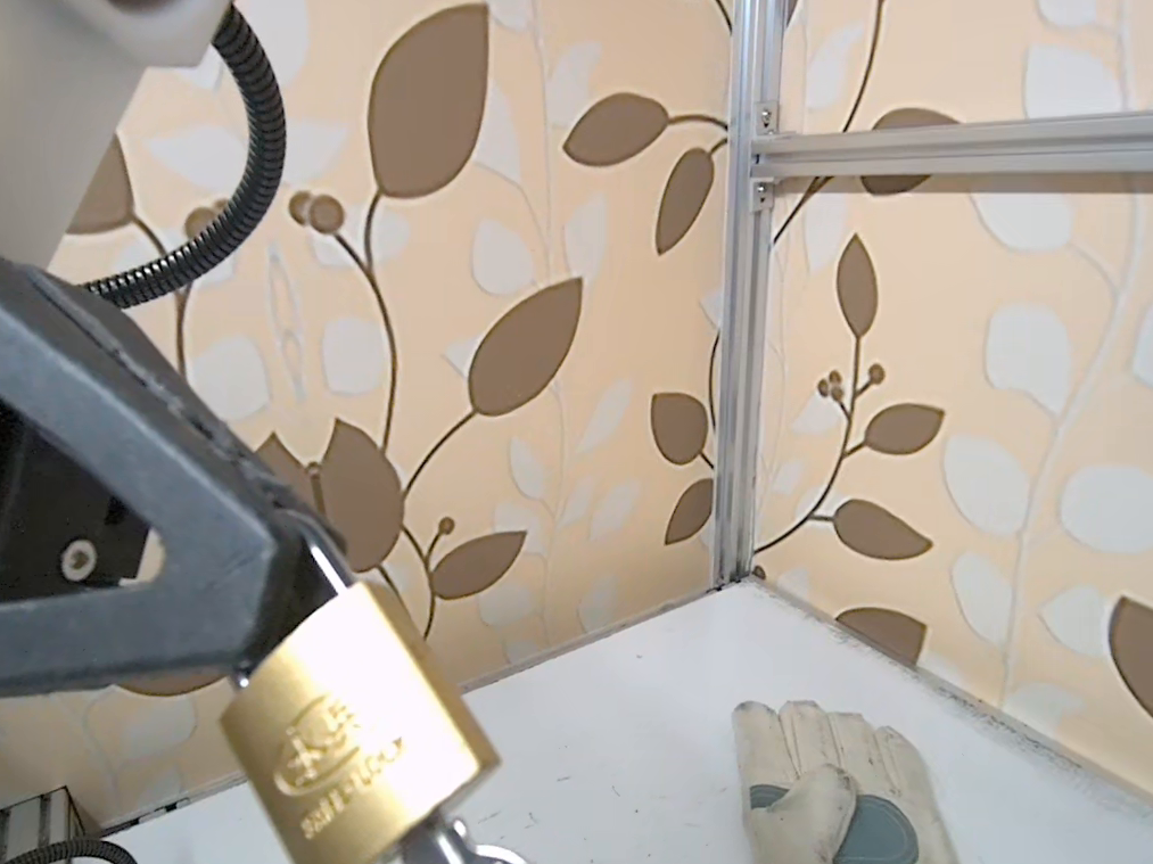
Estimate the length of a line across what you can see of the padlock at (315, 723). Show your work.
Physical span ≈ 2.5 cm
Endpoints: (244, 770), (427, 651)
Span in the image = √((427 − 244)² + (770 − 651)²) = 218 px
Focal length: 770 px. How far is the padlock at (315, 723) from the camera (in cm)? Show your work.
Depth = focal length × physical span ÷ span in the image = 770 × 2.5 ÷ 218 = 8.8 cm
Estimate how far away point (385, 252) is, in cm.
64.0
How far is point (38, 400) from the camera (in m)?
0.09
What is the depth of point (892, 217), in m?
0.66
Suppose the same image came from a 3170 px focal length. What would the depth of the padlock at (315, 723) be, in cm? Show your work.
Depth = focal length × physical span ÷ span in the image = 3170 × 2.5 ÷ 218 = 36.4 cm
